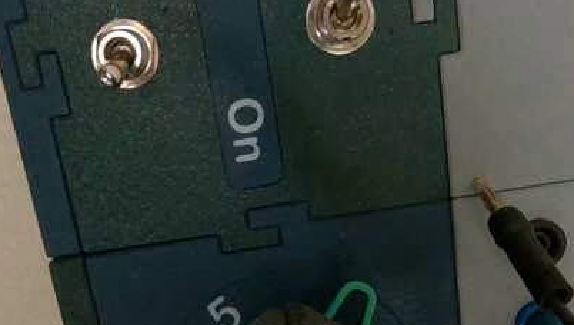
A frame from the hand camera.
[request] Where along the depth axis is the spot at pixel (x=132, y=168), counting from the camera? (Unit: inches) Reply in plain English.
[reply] I'd estimate 6.2 inches.
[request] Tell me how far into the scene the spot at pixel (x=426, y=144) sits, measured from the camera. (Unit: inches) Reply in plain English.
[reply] The camera is 6.3 inches from the spot at pixel (x=426, y=144).
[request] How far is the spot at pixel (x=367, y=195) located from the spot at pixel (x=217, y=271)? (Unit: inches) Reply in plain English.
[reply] Looks like 1.8 inches.
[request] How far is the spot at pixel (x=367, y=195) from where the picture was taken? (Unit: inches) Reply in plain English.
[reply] About 6.4 inches from the camera.
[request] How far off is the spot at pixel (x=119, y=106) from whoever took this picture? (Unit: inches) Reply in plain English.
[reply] Estimated at 6.1 inches.
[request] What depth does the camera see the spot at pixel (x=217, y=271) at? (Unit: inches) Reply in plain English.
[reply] Maybe 6.4 inches.
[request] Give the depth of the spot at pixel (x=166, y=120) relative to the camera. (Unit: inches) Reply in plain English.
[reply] Maybe 6.1 inches.
